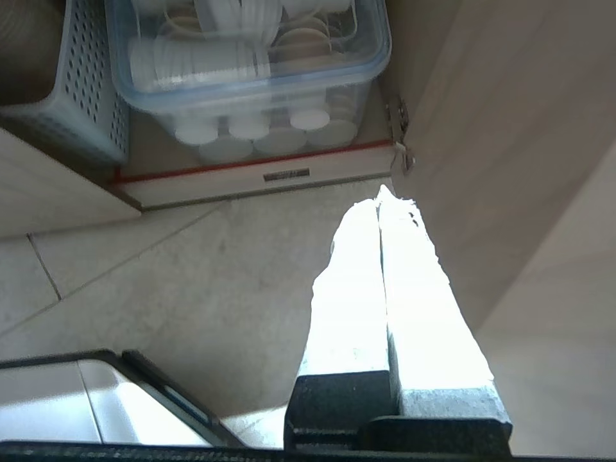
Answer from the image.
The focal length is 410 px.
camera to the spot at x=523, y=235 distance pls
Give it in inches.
12.0 inches.

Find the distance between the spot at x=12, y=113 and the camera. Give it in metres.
0.479 metres.

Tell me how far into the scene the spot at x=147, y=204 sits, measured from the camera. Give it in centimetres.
69.5 centimetres.

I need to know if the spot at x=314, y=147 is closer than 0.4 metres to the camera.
Nope.

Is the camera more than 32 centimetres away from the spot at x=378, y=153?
Yep.

